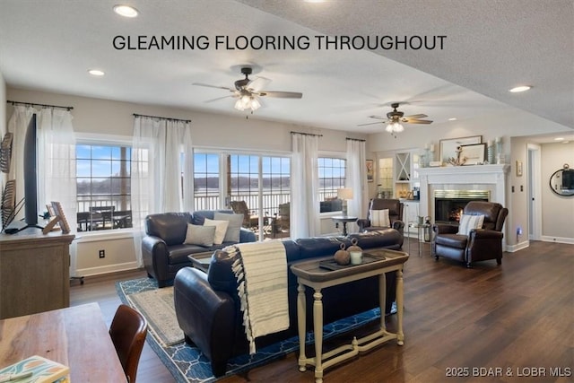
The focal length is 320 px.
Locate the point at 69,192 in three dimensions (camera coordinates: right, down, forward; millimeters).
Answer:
(-3173, 13, 4652)

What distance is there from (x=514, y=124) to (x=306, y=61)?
193 inches

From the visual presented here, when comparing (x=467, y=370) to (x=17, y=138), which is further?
(x=17, y=138)

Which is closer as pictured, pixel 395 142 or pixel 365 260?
pixel 365 260

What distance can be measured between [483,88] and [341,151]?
5140mm

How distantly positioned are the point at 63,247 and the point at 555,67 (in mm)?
4063

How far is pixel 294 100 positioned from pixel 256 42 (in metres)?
2.21

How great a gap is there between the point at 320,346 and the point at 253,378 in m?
0.52

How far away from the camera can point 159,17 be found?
248 cm

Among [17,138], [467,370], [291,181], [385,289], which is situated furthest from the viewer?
[291,181]

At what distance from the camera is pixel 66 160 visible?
182 inches

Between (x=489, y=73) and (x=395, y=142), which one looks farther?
(x=395, y=142)

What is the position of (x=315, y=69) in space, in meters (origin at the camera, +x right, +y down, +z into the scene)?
(0.32, -1.39, 3.64)

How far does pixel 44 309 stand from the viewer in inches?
99.7

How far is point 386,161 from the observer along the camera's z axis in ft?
28.2

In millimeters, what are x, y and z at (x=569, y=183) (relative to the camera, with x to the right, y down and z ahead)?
(6199, -177, 7008)

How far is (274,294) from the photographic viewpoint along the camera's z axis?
92.9 inches

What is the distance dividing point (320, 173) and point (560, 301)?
16.8 feet

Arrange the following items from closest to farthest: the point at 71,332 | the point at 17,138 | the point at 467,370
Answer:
the point at 71,332 < the point at 467,370 < the point at 17,138

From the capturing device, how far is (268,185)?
6965 mm

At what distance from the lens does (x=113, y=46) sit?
3.00 m

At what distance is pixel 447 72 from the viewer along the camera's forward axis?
2506mm

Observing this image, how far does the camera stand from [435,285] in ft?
13.9
